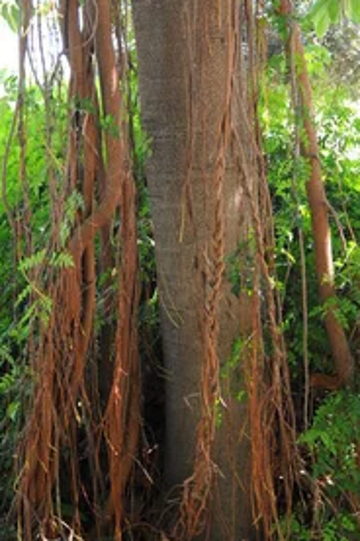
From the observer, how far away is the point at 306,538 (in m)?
2.42

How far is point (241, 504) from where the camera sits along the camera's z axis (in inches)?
101

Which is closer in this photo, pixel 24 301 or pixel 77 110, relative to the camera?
pixel 77 110

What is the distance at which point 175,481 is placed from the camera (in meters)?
2.62

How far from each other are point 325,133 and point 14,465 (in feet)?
4.49

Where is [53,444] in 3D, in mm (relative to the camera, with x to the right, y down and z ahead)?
(-330, 452, 2507)

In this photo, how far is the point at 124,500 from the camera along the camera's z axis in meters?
2.62

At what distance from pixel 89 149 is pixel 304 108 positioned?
23.2 inches

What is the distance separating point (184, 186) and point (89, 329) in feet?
1.43

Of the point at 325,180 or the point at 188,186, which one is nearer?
the point at 188,186

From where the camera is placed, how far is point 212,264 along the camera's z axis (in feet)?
7.63

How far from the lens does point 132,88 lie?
8.82ft

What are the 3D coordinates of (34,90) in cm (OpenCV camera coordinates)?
(-38, -47, 244)

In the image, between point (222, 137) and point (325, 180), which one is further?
point (325, 180)

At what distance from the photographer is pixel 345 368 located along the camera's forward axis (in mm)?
2542

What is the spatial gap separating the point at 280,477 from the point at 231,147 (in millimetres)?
896

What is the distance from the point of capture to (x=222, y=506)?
2.53 metres

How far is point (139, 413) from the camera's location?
2579 millimetres

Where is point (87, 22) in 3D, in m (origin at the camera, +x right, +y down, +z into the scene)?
(-0.24, -0.63, 2.34)

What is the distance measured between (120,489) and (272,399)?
46 cm

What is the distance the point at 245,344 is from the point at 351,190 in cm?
79
